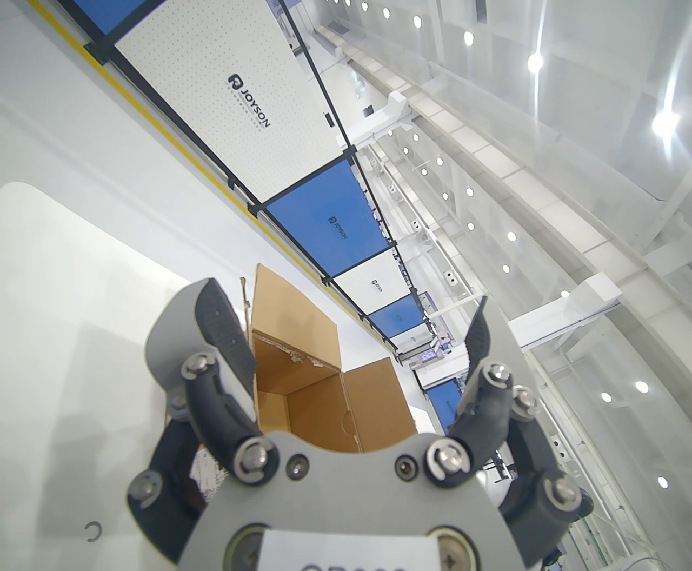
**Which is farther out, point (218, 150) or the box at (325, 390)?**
Point (218, 150).

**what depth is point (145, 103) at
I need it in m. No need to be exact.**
Roughly 1.70m.

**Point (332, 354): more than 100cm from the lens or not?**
No.

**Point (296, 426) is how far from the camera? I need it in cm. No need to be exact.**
I'd estimate 59cm.

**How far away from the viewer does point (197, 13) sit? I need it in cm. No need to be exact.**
Approximately 144cm.

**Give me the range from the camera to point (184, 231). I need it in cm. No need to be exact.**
Approximately 154cm.

